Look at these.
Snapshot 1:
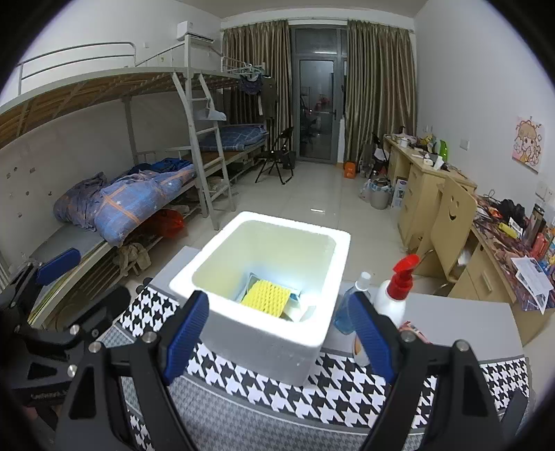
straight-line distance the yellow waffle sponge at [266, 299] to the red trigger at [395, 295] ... 0.18 metres
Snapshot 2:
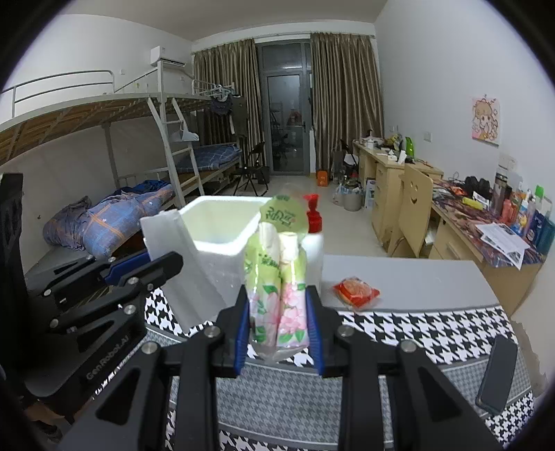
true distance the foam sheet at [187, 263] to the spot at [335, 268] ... 0.36 metres
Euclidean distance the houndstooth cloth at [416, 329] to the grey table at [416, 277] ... 0.15 metres
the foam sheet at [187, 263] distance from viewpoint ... 0.16 metres
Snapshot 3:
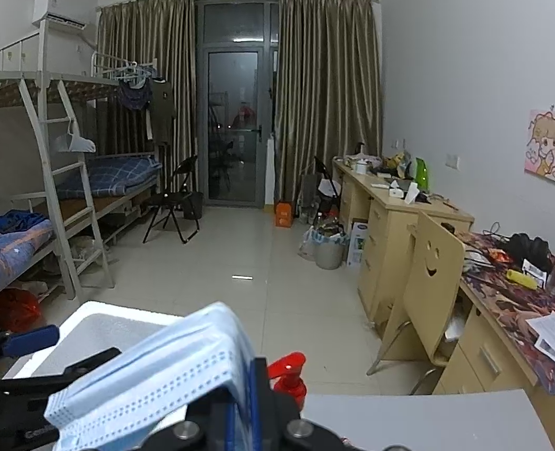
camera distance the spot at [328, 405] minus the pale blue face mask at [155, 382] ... 0.31 metres
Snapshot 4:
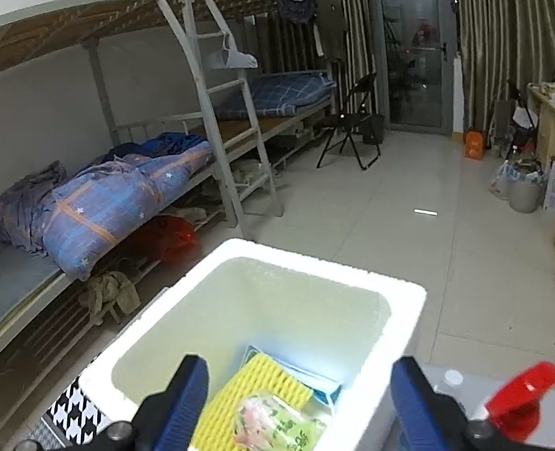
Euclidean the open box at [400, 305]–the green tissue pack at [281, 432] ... 0.13 metres
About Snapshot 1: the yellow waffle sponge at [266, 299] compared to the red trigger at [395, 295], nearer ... the red trigger
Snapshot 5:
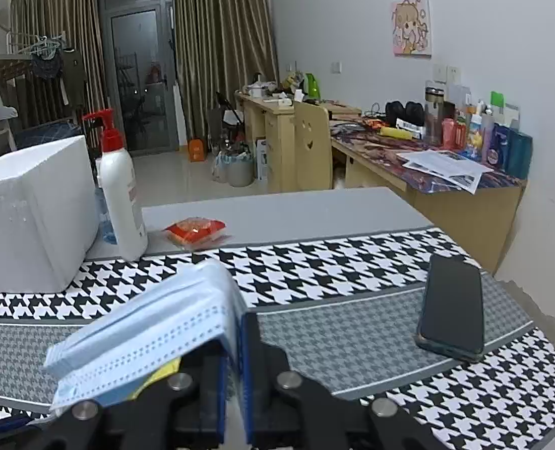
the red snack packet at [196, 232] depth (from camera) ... 0.40 metres
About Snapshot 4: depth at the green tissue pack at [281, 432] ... 0.22 metres
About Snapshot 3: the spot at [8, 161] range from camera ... 2.05 metres
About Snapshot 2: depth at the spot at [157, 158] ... 2.68 metres
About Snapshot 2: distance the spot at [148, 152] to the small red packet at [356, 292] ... 3.20 metres
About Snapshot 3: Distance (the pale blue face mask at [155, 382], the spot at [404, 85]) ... 3.24 metres
